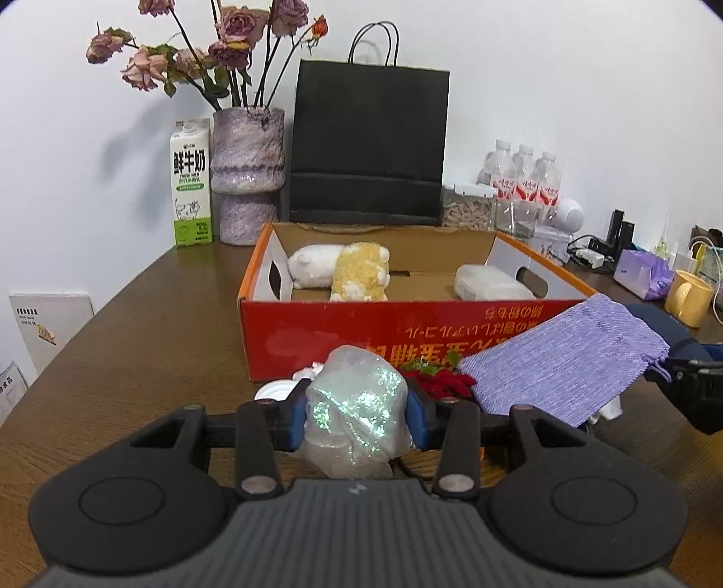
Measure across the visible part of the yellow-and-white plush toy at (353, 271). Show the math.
Actual size ≈ 5.6 cm
Edge pixels: (334, 271), (388, 271)
Size in the image = 388 − 334 = 54 px
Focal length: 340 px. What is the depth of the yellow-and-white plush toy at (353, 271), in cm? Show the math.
Depth = focal length × actual size ÷ size in the image = 340 × 5.6 ÷ 54 = 35.3 cm
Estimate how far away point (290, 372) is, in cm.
25.1
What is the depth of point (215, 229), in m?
0.611
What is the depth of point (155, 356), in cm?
27.2
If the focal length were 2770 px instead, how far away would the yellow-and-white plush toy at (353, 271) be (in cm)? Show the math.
Depth = focal length × actual size ÷ size in the image = 2770 × 5.6 ÷ 54 = 287.3 cm
